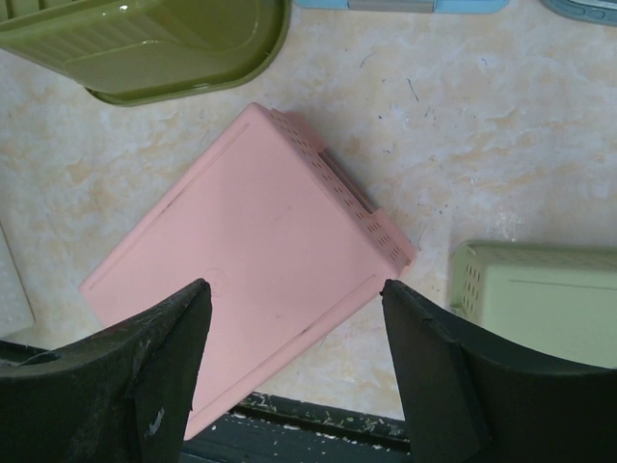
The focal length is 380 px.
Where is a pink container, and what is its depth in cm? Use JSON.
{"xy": [241, 259], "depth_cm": 32.8}
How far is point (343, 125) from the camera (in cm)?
38.0
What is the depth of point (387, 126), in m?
0.369
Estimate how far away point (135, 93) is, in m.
0.424
